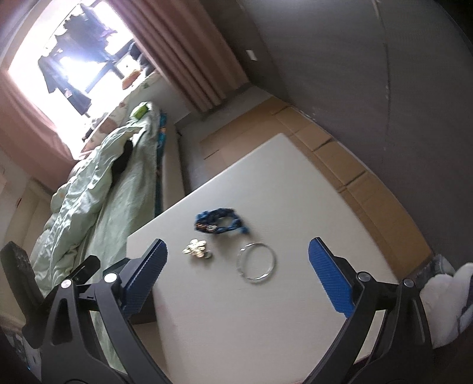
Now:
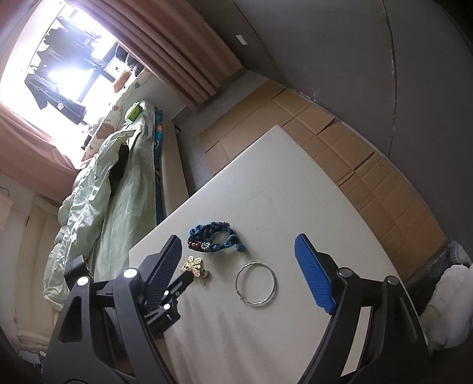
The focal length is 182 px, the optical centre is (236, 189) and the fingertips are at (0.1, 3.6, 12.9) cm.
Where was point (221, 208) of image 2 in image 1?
[227, 197]
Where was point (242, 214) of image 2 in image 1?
[247, 203]
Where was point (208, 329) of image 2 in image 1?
[206, 307]
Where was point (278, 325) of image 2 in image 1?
[275, 300]
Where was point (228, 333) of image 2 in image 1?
[226, 309]
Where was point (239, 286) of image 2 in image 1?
[240, 264]
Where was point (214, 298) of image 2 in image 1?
[215, 276]
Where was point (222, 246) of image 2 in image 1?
[227, 228]
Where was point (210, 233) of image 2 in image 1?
[216, 218]
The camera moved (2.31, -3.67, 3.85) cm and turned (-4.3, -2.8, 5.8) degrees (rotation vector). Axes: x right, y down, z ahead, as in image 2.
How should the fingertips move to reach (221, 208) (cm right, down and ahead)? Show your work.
In image 1: (227, 197)
Lens distortion: small
Without the rotation = (227, 197) rotated by (4.3, 2.8, -5.8) degrees = (236, 184)
Parallax in y = 184 − 208 = -24 px
Pixels from centre = 184 − 189 = -5 px
Depth = (focal length × move down − pixels from centre × move ahead) / parallax = (182 × (-3.67) − (-5) × 3.85) / (-24) = (-667.94 − (-19.25)) / (-24) = -648.69 / (-24) = 27.0 cm
Right of the camera = (x − centre x) × depth / focal length = (221 − 236) × 27.0 / 182 = -2.2 cm
Down from the camera = (y − centre y) × depth / focal length = (208 − 189) × 27.0 / 182 = 2.8 cm
From the fingertips = (right, down, depth) − fingertips = (-2.2, 2.8, 27.0) − (0.1, 3.6, 12.9) = (-2.3, -0.8, 14.1) cm
If I closed now, would that point be between the fingertips? no
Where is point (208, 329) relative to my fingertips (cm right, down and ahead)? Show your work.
In image 1: (206, 307)
Lens distortion: too large to triangulate
Estimated depth ≈ 19.2 cm
Right of the camera ≈ -3.9 cm
Down from the camera ≈ 19.3 cm
From the fingertips = (right, down, depth) − fingertips = (-3.9, 19.3, 19.2) − (0.1, 3.6, 12.9) = (-4.0, 15.7, 6.3) cm
If I closed now, would that point be between the fingertips? no
